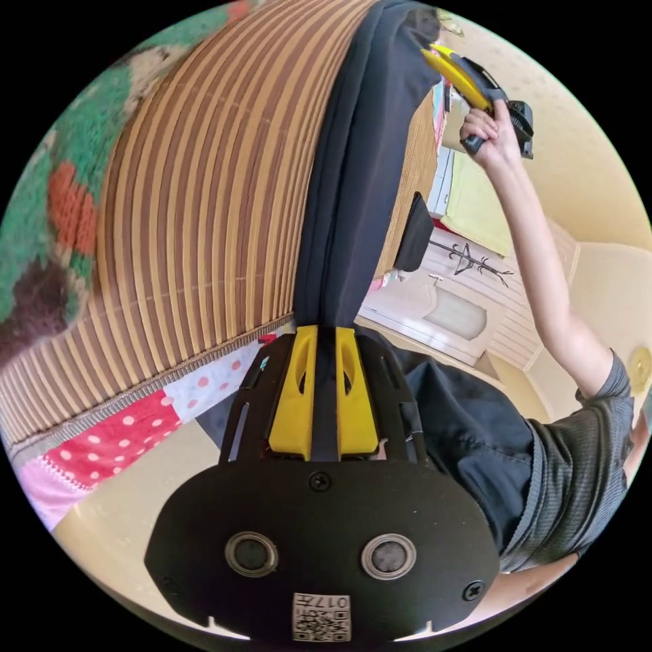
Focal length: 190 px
**Question:** How far away does the spot at pixel (445, 279) sit from the point where this was shot (m)? Just the number.
**Answer:** 2.32

**Question:** I'd like the distance from the camera to the spot at pixel (416, 326). Measure in m. Just the number.
**Answer:** 2.85

**Question:** How far does the spot at pixel (479, 294) lie from the point of view of this shot (m)? Just the number.
**Answer:** 2.17

**Question:** Give me the range from the camera to the spot at pixel (439, 204). Measure in m. Just the number.
**Answer:** 1.63

**Question:** farther from camera: the spot at pixel (407, 310) than the spot at pixel (175, 352)?
**Answer:** Yes

